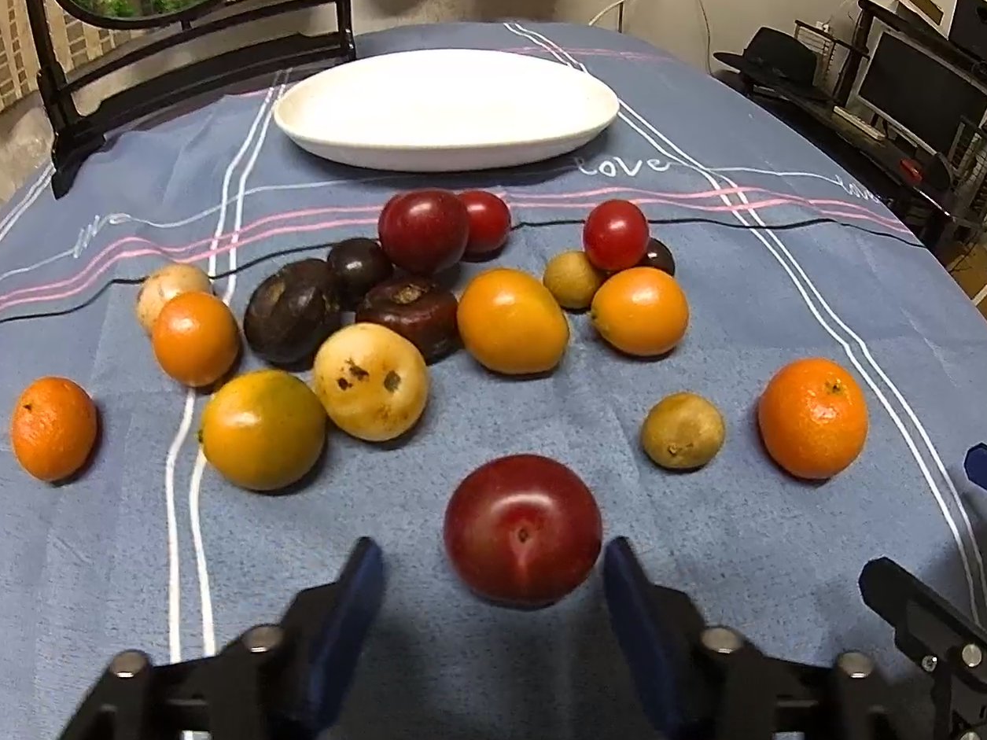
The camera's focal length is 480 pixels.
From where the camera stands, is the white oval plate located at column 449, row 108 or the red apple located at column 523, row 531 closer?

red apple

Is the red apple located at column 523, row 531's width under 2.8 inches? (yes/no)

yes

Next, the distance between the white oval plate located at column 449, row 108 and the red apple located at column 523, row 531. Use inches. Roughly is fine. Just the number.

14

